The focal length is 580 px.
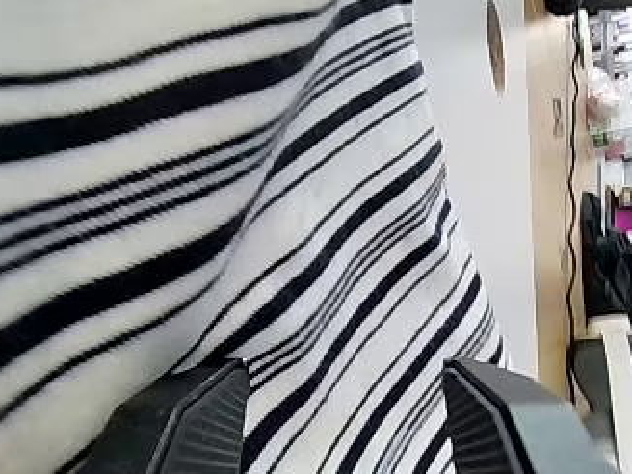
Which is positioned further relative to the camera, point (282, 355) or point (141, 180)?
point (282, 355)

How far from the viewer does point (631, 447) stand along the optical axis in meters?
0.534

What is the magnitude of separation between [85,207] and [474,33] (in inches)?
9.76

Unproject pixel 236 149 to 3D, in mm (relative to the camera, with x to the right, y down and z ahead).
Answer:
(-14, -15, 111)

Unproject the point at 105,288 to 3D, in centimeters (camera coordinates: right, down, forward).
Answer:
(-3.0, 0.8, 8.7)

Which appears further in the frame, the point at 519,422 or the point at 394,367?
the point at 394,367

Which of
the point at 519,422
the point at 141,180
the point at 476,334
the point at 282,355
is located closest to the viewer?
the point at 519,422

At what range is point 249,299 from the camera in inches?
4.55

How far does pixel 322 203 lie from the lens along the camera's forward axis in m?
0.142

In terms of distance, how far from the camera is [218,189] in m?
0.107

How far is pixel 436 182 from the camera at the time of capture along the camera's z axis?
19.9 centimetres

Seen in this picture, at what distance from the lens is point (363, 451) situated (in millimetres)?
148

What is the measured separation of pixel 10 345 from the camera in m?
0.075

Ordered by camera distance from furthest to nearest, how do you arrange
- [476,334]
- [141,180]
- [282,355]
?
[476,334]
[282,355]
[141,180]

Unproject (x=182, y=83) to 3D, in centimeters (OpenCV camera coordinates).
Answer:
(-2.1, -2.4, 10.1)

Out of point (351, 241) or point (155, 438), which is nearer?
point (155, 438)

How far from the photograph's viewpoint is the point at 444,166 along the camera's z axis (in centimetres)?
21.8

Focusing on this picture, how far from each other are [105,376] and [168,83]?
1.83 inches

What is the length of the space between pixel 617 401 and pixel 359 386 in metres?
0.538

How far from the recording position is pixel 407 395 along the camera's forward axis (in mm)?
172

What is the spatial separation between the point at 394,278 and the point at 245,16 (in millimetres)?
86

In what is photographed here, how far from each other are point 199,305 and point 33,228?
31 millimetres

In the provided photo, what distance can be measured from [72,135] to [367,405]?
0.100 meters
